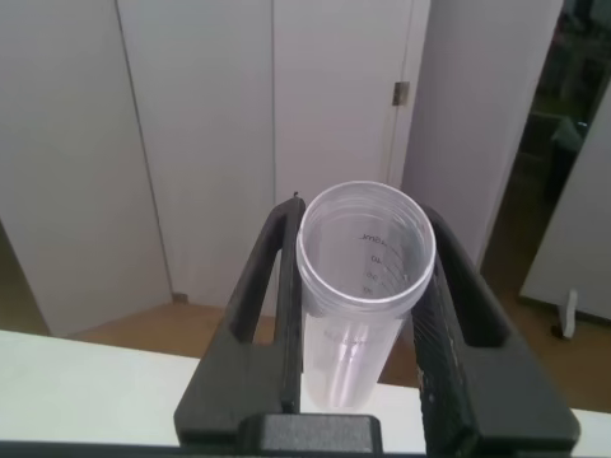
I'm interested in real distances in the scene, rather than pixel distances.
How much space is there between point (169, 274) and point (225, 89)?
2.418 feet

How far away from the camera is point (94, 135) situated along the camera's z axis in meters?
1.151

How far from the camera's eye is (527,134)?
2.342 meters

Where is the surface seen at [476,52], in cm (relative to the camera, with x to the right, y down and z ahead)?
(35.4, -36.4, 84.1)

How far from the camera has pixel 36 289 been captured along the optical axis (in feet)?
4.186

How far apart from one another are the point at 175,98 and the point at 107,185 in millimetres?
340

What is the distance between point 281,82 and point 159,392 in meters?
0.807

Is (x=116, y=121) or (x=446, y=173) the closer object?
(x=446, y=173)

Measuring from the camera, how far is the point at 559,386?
1.247 meters

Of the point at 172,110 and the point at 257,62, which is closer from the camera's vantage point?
the point at 257,62

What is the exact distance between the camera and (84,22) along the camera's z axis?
1.011 meters

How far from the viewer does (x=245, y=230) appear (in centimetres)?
131.1

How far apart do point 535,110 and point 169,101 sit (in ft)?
6.577

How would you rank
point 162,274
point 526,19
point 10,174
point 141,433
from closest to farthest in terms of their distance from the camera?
point 141,433, point 526,19, point 10,174, point 162,274

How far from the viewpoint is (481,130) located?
908mm

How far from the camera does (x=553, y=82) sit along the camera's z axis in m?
2.297

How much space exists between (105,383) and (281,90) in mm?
804

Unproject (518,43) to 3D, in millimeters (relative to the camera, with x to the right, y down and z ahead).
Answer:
(420, -365, 799)

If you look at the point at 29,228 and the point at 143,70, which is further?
the point at 29,228

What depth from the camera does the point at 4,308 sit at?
5.132 feet

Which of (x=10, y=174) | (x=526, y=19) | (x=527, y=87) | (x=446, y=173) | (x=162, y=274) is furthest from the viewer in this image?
(x=162, y=274)

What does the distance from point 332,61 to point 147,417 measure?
0.735m

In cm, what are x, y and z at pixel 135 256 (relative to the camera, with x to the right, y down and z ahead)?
(-56.6, 9.2, 139.5)
